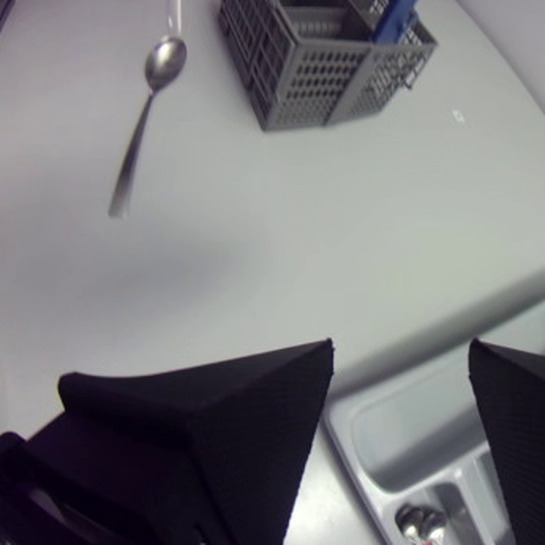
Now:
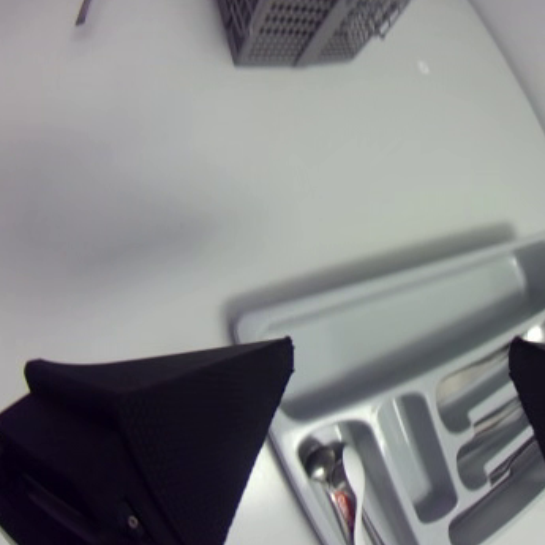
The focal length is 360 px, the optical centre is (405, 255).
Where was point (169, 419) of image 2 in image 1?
on the gripper
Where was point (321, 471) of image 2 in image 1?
[412, 529]
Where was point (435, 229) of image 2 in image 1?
[492, 285]
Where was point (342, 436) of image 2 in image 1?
[430, 500]
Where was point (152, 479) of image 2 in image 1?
on the gripper
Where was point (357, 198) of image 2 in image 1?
[419, 266]
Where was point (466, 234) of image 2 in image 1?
[520, 284]
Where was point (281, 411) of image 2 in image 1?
[379, 485]
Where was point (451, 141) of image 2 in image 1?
[494, 191]
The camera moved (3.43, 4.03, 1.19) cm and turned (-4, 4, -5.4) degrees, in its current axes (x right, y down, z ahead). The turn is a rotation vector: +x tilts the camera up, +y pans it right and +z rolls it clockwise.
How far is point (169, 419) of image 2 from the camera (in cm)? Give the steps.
In image 1: it moves with the camera, so can't triangulate
Estimated depth ≈ 4.7 cm
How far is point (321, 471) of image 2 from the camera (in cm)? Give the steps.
In image 1: (412, 529)
Lens distortion: too large to triangulate
Estimated depth ≈ 23.2 cm
